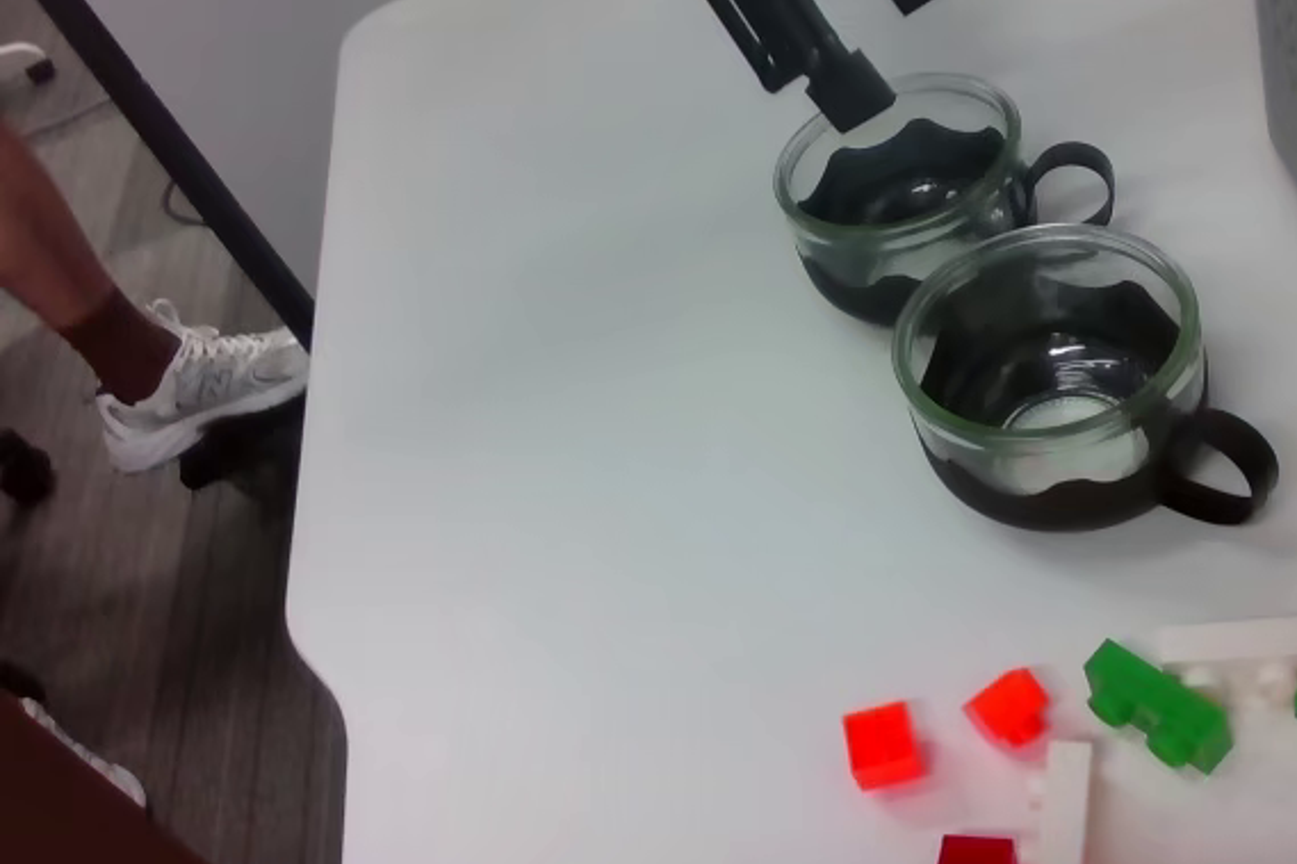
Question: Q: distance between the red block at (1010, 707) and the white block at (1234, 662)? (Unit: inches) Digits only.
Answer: 2.0

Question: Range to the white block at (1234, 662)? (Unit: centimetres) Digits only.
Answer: 30.7

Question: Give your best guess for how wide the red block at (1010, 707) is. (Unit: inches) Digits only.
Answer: 0.6

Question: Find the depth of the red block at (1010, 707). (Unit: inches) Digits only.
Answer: 12.5

